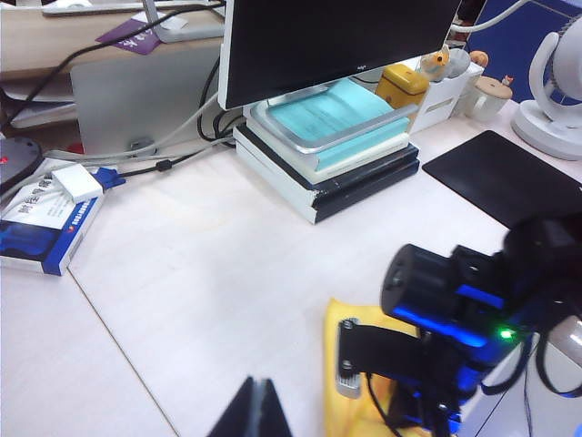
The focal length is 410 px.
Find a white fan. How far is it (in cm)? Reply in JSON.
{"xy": [548, 125], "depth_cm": 101.0}
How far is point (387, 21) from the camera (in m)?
0.63
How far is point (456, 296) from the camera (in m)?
0.31
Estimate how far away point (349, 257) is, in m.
0.62
